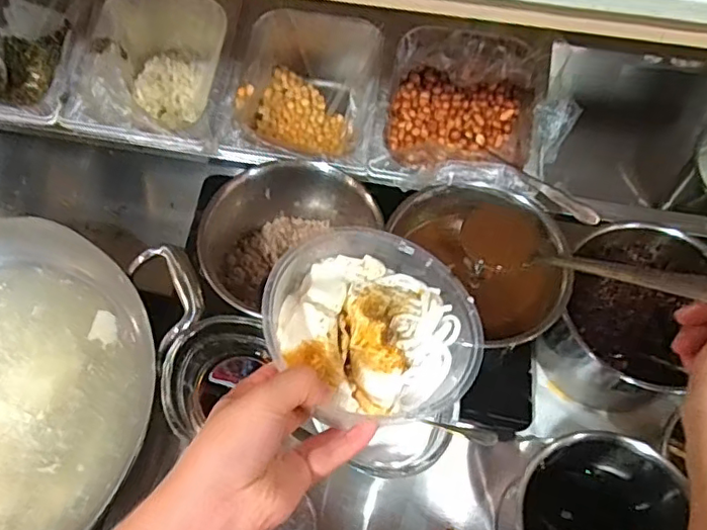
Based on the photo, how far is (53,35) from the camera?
69.2cm

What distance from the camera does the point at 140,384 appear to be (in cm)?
55.8

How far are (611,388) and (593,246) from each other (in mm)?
136

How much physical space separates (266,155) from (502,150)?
0.233 metres

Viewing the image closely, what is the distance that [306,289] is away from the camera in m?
0.411

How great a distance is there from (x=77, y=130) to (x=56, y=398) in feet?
0.900

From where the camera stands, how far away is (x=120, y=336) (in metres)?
0.584

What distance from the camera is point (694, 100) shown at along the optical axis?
870mm

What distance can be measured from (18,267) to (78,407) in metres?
0.172

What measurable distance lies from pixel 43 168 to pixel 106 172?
0.253 ft

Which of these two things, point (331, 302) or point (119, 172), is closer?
point (331, 302)

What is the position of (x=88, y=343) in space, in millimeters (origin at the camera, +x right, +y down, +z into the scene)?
(-276, 81, 590)

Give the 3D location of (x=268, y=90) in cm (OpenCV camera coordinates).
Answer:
(-9.8, -19.7, 67.1)

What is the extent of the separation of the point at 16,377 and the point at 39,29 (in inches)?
16.54

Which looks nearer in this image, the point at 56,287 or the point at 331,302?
the point at 331,302

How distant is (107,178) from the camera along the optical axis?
2.535 feet

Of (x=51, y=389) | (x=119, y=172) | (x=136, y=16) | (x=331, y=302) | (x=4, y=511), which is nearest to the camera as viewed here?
(x=331, y=302)

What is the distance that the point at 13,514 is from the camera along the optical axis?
0.506 metres

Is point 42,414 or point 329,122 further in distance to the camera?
point 329,122

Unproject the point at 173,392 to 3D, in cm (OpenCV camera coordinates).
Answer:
(-15.0, 10.6, 47.5)

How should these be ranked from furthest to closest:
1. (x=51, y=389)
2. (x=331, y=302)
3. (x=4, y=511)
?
(x=51, y=389), (x=4, y=511), (x=331, y=302)

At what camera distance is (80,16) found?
0.627 metres

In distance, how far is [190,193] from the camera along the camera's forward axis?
696 mm
